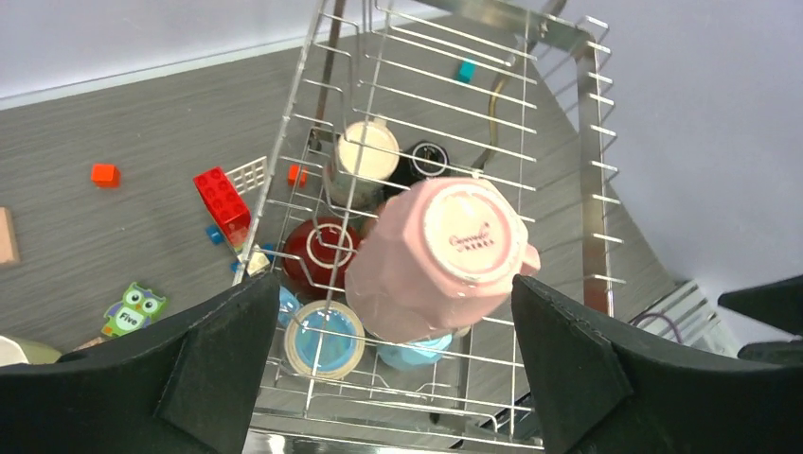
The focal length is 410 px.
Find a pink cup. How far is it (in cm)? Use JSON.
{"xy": [444, 250], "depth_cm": 18.0}
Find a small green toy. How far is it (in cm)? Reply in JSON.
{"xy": [132, 314], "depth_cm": 51.5}
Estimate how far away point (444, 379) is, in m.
0.611
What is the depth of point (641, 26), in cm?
69.6
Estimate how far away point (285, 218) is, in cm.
61.1
